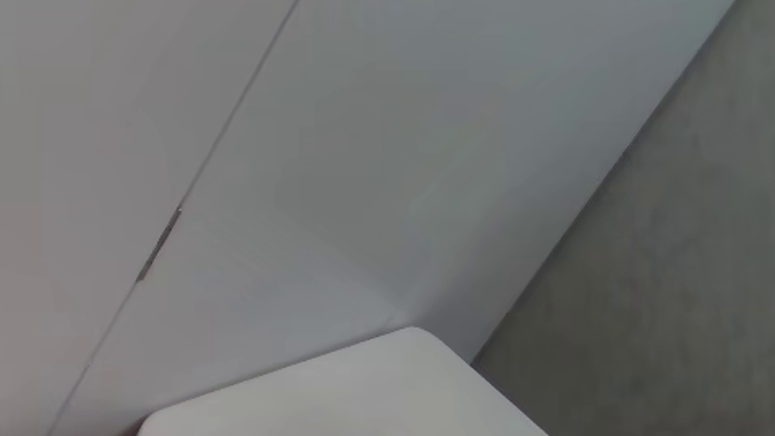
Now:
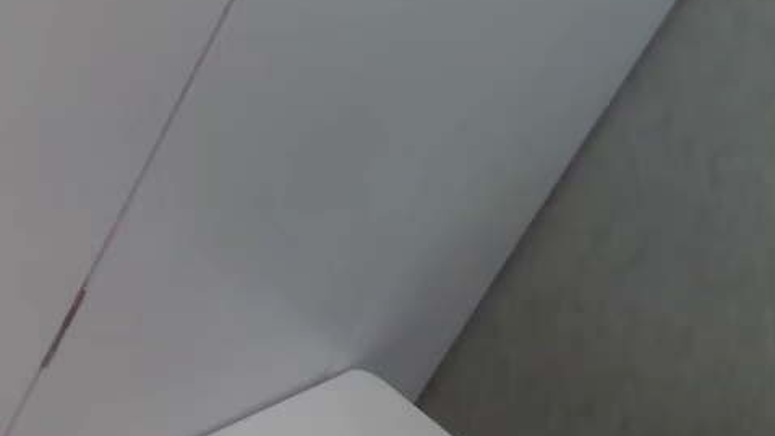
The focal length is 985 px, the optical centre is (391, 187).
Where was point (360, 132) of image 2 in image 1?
[433, 89]
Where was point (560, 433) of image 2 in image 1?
[607, 407]
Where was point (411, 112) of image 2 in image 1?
[481, 74]
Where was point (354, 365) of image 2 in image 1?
[411, 323]
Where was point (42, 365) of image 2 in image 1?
[139, 280]
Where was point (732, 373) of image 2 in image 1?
out of view
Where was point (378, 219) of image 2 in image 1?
[444, 178]
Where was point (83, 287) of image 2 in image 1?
[179, 210]
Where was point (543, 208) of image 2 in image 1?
[603, 185]
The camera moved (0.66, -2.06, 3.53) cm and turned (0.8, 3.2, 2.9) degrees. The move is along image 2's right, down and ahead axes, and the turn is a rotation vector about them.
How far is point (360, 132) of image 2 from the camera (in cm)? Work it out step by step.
Match in image 1: (433, 89)
Lens distortion: small
Without the rotation = (433, 89) rotated by (-0.8, -3.2, -2.9) degrees = (373, 102)
Shift in y = 102 − 132 = -30 px
Pixels from centre = 102 − 187 = -85 px
Depth = (focal length × move down − pixels from centre × move ahead) / shift = (985 × (-2.06) − (-85) × 3.53) / (-30) = (-2029.1 − (-300.05)) / (-30) = -1729.05 / (-30) = 57.6 cm
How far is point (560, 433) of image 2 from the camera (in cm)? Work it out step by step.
Match in image 1: (607, 407)
Lens distortion: small
Without the rotation = (607, 407) rotated by (-0.8, -3.2, -2.9) degrees = (562, 409)
Shift in y = 409 − 433 = -24 px
Pixels from centre = 409 − 187 = 222 px
Depth = (focal length × move down − pixels from centre × move ahead) / shift = (985 × (-2.06) − 222 × 3.53) / (-24) = (-2029.1 − 783.66) / (-24) = -2812.76 / (-24) = 117.2 cm
